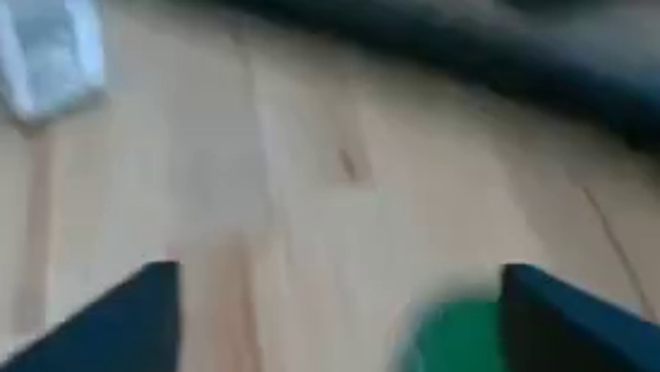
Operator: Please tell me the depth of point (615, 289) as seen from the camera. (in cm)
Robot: In this image, the depth of point (615, 289) is roughly 31.3 cm.
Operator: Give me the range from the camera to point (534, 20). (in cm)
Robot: Point (534, 20) appears at a camera distance of 40.2 cm.
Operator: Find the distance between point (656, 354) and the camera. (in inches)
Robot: In camera coordinates, point (656, 354) has a depth of 3.1 in.
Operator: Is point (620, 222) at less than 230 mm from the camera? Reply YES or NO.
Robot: NO
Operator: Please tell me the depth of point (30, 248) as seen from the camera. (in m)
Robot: Point (30, 248) is at a depth of 0.288 m.
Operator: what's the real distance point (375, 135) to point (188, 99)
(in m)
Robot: In the real scene, point (375, 135) and point (188, 99) are separated by 0.084 m, point to point.
